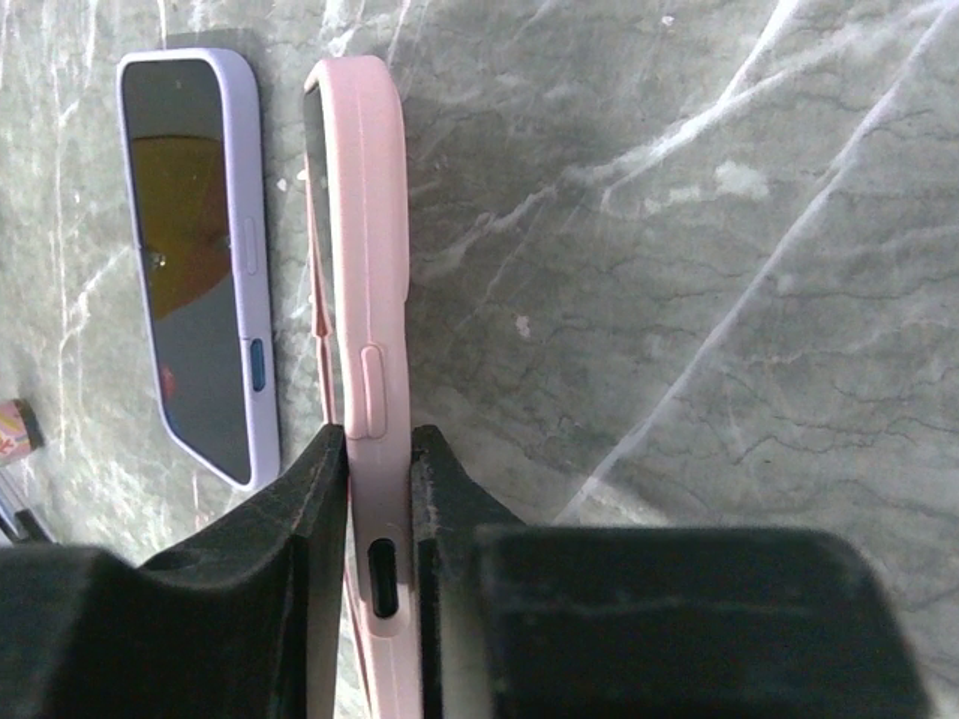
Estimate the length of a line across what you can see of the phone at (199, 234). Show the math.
Actual size ≈ 15.0 cm
Edges: (184, 50), (219, 475)
Size in the image = sqrt((219 - 184)^2 + (475 - 50)^2) = 426 px
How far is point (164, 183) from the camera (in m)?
0.22
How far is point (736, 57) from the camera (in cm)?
10.5
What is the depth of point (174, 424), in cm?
27.2
